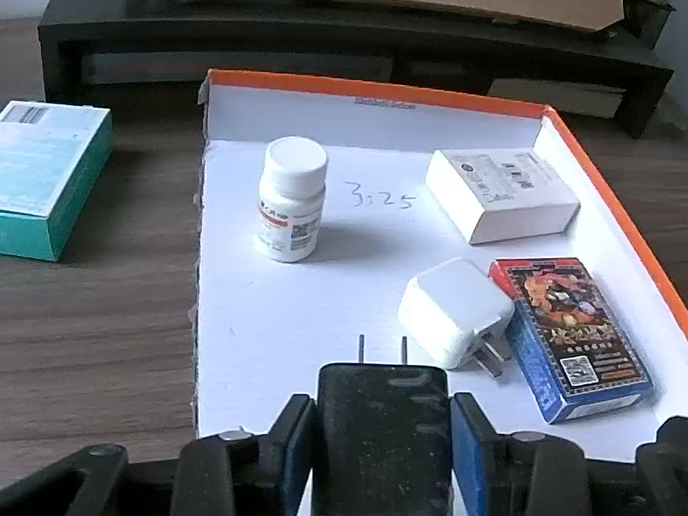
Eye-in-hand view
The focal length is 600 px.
Which direction on screen, down or up, brings the black adapter to the white pill bottle? up
Is the 1 centimetre opening of the gripper wide enough for the white pill bottle? no
With the teal box @ (16,197) as the goal, is the required motion of the white pill bottle to the left or to the right in the image? left
Where is the black adapter relative to the teal box @ (16,197) in the image, left or right? right
